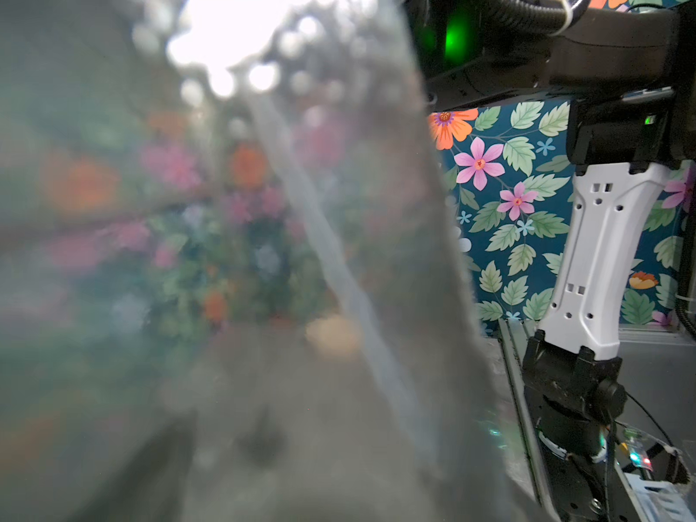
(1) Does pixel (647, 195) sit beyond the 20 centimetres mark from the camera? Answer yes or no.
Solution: Yes.
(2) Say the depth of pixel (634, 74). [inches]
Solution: 11.1 inches.
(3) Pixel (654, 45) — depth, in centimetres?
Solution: 28.7 centimetres.
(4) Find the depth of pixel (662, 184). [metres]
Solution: 0.311 metres.
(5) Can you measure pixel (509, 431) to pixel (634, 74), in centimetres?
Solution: 43.7 centimetres.
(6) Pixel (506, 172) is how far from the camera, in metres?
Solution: 0.618 metres.
